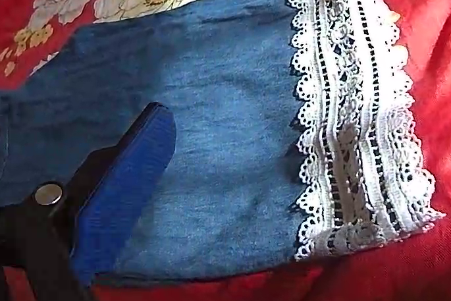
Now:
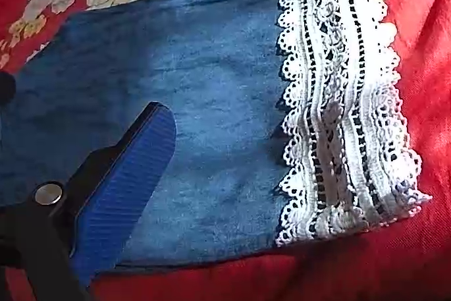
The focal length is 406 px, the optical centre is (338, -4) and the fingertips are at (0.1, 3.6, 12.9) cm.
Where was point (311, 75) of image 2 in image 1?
[325, 96]
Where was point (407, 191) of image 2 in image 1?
[422, 210]
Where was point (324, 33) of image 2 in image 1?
[338, 55]
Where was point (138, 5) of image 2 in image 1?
[148, 20]
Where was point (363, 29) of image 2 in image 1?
[376, 52]
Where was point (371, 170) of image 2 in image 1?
[388, 190]
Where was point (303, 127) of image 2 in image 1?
[319, 146]
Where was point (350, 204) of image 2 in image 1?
[368, 221]
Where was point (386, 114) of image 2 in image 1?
[401, 136]
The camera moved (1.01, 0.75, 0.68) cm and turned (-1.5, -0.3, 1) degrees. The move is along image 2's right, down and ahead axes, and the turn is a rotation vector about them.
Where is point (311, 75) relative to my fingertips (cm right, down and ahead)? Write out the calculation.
In image 1: (325, 96)
Lens distortion: small
Without the rotation = (325, 96) rotated by (1.5, 0.3, -1) degrees = (329, 85)
Disparity in x = 329 − 311 = 18 px
Pixels from centre = 329 − 338 = -9 px
Depth = (focal length × move right − pixels from centre × move ahead) / disparity = (406 × 1.01 − (-9) × 0.68) / 18 = (410.06 − (-6.12)) / 18 = 416.18 / 18 = 23.1 cm
Right of the camera = (x − centre x) × depth / focal length = (311 − 338) × 23.1 / 406 = -1.5 cm
Down from the camera = (y − centre y) × depth / focal length = (75 − (-4)) × 23.1 / 406 = 4.5 cm
From the fingertips = (right, down, depth) − fingertips = (-1.5, 4.5, 23.1) − (0.1, 3.6, 12.9) = (-1.6, 0.9, 10.2) cm
Between the fingers? no
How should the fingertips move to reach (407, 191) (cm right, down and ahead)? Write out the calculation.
In image 1: (422, 210)
Lens distortion: too large to triangulate
Depth ≈ 14.1 cm
Right of the camera ≈ 2.7 cm
Down from the camera ≈ 7.5 cm
From the fingertips = (right, down, depth) − fingertips = (2.7, 7.5, 14.1) − (0.1, 3.6, 12.9) = (2.6, 3.9, 1.2) cm
Between the fingers? no
